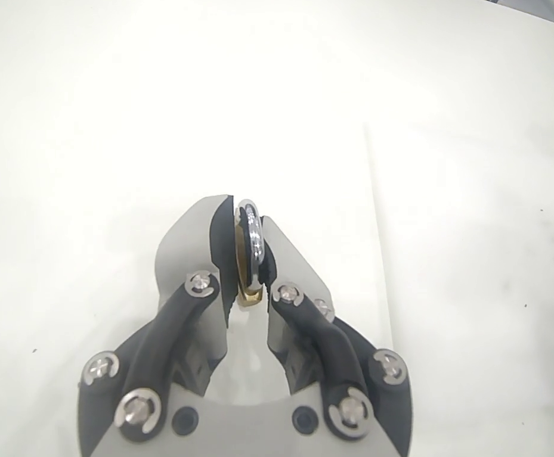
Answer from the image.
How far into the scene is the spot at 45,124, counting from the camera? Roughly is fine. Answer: 0.16m
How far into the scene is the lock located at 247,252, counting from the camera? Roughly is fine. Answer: 0.11m
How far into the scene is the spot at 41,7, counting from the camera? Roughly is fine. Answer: 0.18m
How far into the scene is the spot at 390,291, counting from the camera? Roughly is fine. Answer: 0.18m
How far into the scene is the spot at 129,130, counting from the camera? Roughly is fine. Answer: 0.17m
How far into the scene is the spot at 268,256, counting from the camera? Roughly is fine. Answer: 0.11m
